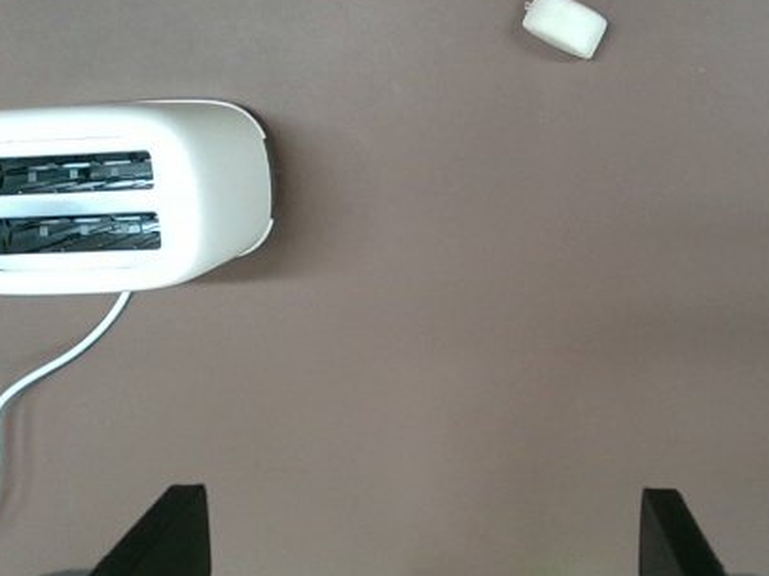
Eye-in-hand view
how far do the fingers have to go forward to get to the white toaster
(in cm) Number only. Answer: 35.2
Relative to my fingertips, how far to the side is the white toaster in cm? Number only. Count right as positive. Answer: -25.8
